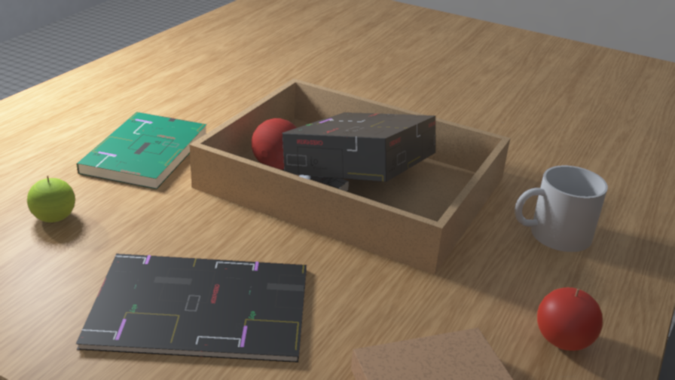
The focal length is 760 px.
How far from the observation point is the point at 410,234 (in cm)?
99.6

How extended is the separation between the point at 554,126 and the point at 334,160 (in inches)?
21.63

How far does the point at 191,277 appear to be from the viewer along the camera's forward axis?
37.60 inches

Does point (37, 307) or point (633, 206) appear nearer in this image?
point (37, 307)

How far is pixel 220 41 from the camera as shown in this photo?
5.534ft

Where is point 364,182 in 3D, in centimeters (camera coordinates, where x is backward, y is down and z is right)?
(-119.3, -1.1, 4.3)

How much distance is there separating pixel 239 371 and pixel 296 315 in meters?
0.105

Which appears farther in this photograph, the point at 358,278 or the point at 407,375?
the point at 358,278

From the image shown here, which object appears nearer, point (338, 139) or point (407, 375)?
point (407, 375)

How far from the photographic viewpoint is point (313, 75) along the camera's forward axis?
155.2cm

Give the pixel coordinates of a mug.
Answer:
(565, 211)

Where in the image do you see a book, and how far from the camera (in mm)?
[198, 308], 906 mm

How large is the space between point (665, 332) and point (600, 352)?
102 mm

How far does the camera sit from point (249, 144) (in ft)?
4.114

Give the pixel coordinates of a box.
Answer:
(359, 145)

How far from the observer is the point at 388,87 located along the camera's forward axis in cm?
152.6

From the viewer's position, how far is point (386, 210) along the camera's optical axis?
0.997m

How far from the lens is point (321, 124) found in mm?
1152

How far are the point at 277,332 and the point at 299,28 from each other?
1.063 m

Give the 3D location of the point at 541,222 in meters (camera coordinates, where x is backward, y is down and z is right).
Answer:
(-1.076, 0.047, 0.290)
